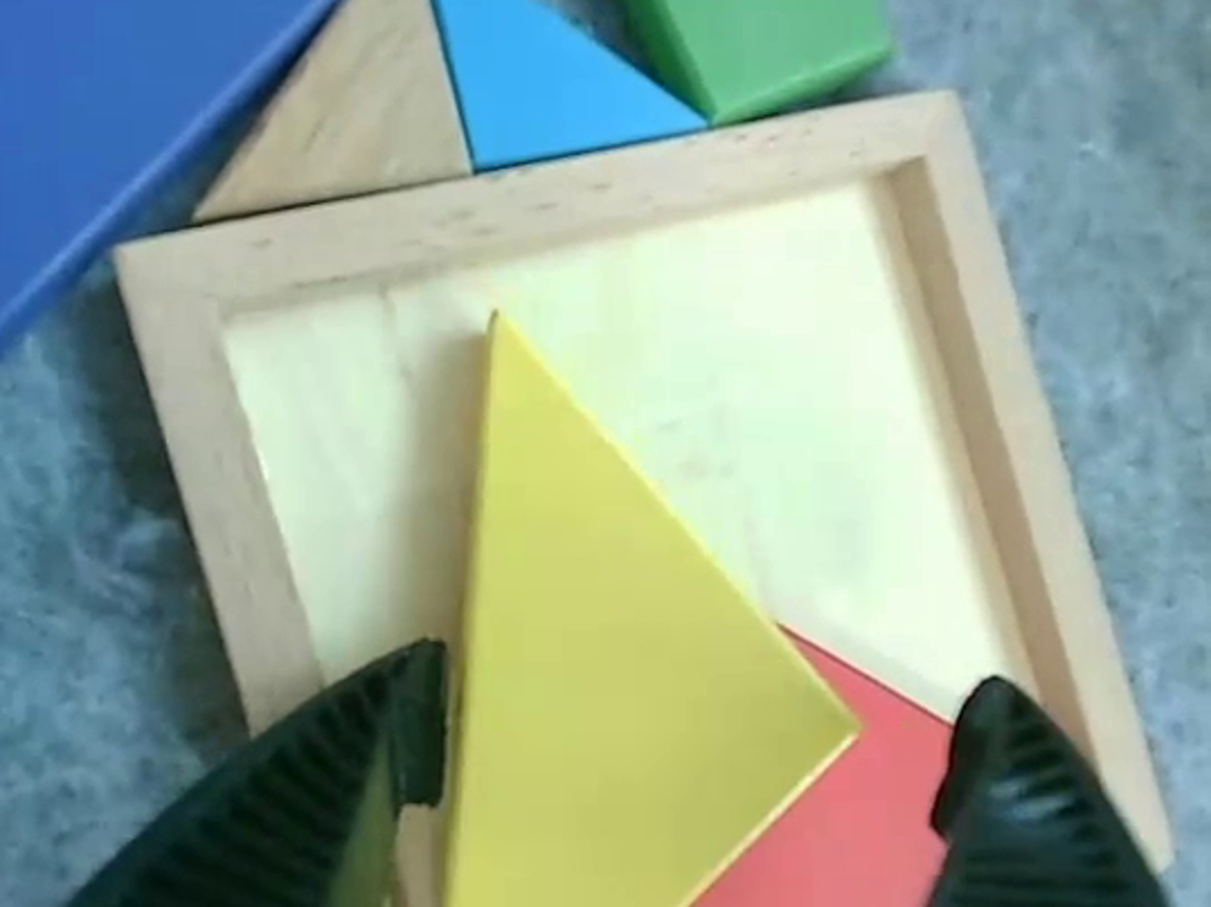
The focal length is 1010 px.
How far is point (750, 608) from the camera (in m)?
0.114
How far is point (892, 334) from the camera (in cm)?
14.9
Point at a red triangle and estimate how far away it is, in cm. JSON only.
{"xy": [838, 874], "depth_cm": 13.0}
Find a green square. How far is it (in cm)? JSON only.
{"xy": [752, 28], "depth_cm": 13.8}
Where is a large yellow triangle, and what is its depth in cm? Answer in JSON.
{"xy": [642, 721], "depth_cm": 11.1}
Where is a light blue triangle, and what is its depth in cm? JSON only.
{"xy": [543, 95], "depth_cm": 12.8}
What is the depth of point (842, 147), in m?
0.140
